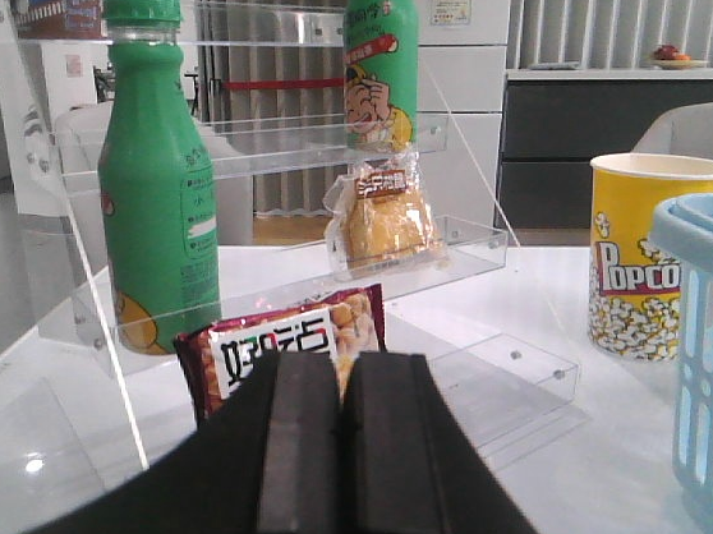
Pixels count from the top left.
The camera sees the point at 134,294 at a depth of 373 millimeters.
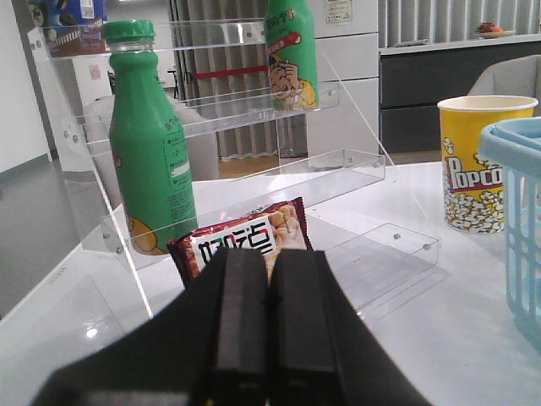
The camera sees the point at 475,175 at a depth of 554 millimeters.
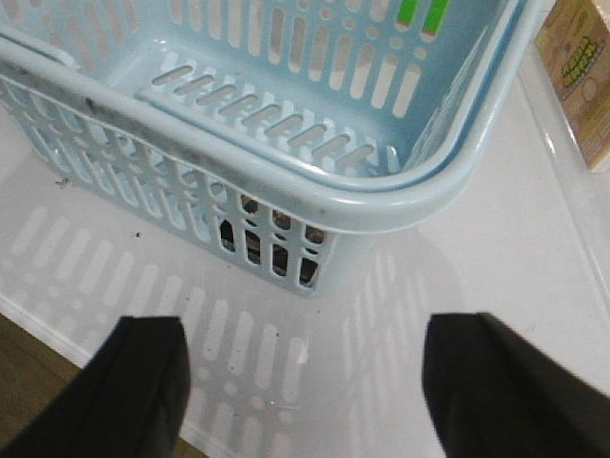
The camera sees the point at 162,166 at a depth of 317 millimeters.
